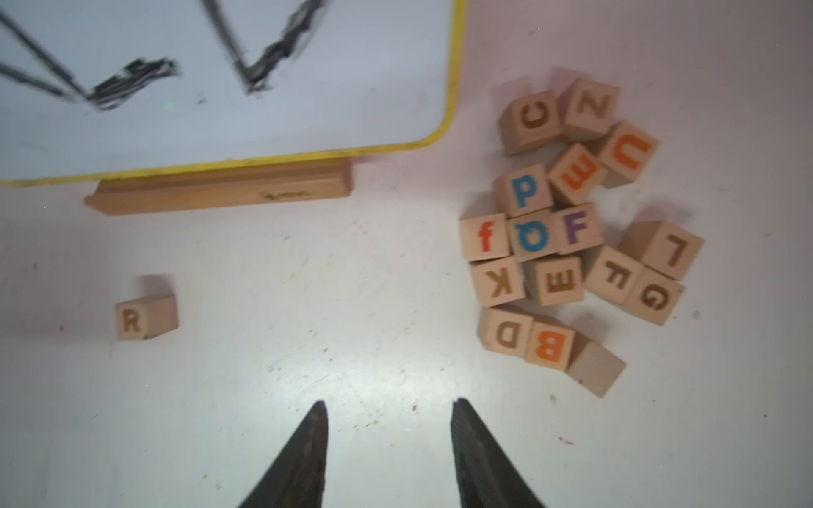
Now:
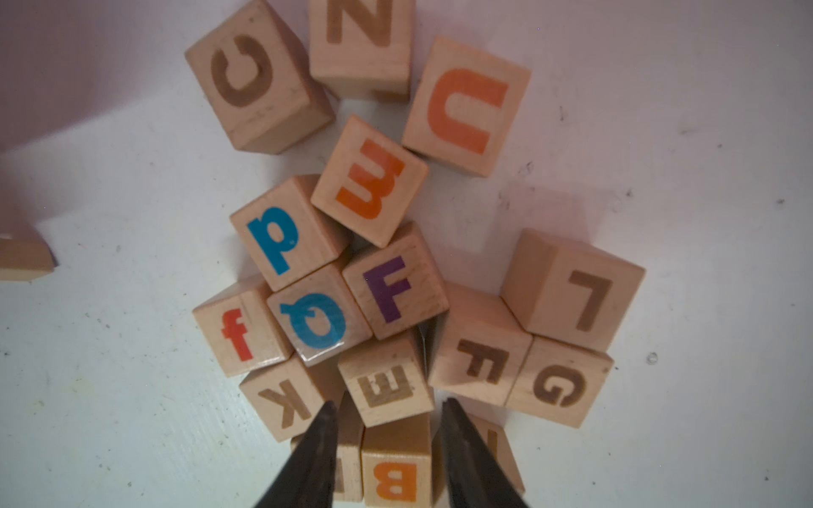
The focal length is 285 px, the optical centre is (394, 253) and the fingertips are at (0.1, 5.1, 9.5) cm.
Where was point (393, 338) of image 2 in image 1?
[568, 256]
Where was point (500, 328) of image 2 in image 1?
[629, 257]
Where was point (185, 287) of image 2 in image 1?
[425, 218]
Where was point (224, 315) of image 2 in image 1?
[482, 223]
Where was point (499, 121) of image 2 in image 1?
[644, 158]
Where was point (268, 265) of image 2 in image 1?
[515, 202]
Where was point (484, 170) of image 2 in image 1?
[633, 178]
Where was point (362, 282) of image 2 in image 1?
[561, 220]
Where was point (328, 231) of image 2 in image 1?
[551, 192]
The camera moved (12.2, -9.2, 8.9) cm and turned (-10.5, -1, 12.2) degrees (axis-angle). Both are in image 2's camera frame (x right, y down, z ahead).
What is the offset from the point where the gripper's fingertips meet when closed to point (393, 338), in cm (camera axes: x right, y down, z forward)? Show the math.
Same point in image 1: (568, 256)
Lens distortion: small
Corrected for the turn = (568, 256) rotated by (10.5, 1, -12.2) degrees = (571, 164)
Disparity in x = 571 - 393 = 178 px
Pixels from centre = 571 - 394 = 177 px
Depth = (focal length × move right - pixels from centre × move ahead) / disparity = (285 × 12.2 - 177 × 8.9) / 178 = (3477 - 1575.3) / 178 = 1901.7 / 178 = 10.7 cm
Right of the camera ≈ 0.0 cm
Down from the camera ≈ 3.0 cm
Offset = (right, down, depth) - fingertips = (0.0, 3.0, 10.7) - (0.1, 5.1, 9.5) = (-0.1, -2.1, 1.2) cm
Would closing now pinch that exact spot? no
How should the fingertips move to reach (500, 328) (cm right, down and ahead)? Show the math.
Same point in image 1: (629, 257)
Lens distortion: small
Corrected for the turn = (629, 257) rotated by (10.5, 1, -12.2) degrees = (635, 151)
Disparity in y = 151 - 328 = -177 px
Pixels from centre = 151 - 253 = -102 px
Depth = (focal length × move down - pixels from centre × move ahead) / disparity = (285 × (-9.2) - (-102) × 8.9) / (-177) = (-2622 - (-907.8)) / (-177) = -1714.2 / (-177) = 9.7 cm
Right of the camera = (x - centre x) × depth / focal length = (500 - 394) × 9.7 / 285 = 3.6 cm
Down from the camera = (y - centre y) × depth / focal length = (328 - 253) × 9.7 / 285 = 2.6 cm
Offset = (right, down, depth) - fingertips = (3.6, 2.6, 9.7) - (0.1, 5.1, 9.5) = (3.5, -2.5, 0.2) cm
Would closing now pinch that exact spot? no
